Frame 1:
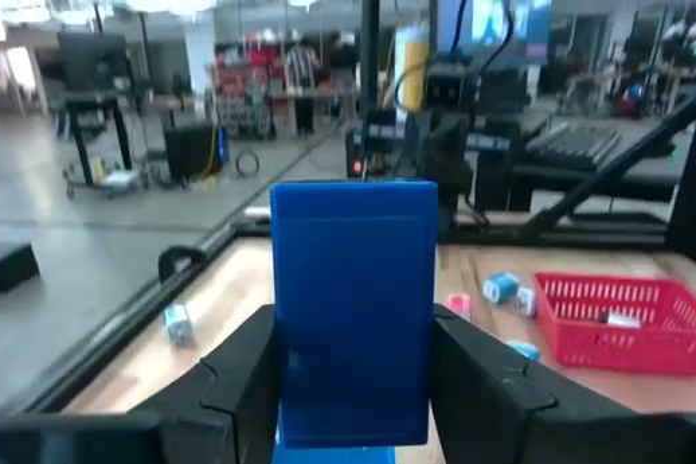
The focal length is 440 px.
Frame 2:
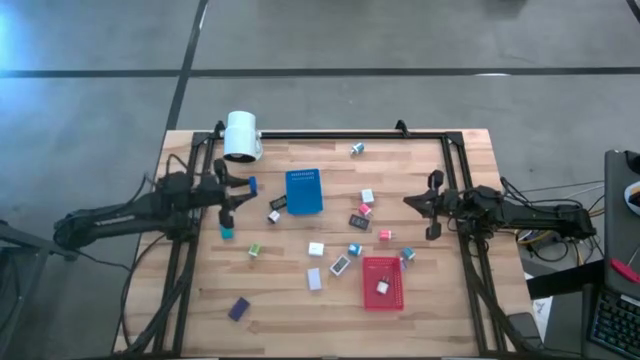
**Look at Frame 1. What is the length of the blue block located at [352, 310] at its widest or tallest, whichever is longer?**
Roughly 6.0 centimeters.

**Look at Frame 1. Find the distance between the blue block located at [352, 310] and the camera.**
Roughly 9.2 centimeters.

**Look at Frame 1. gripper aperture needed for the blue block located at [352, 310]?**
Roughly 3.3 centimeters.

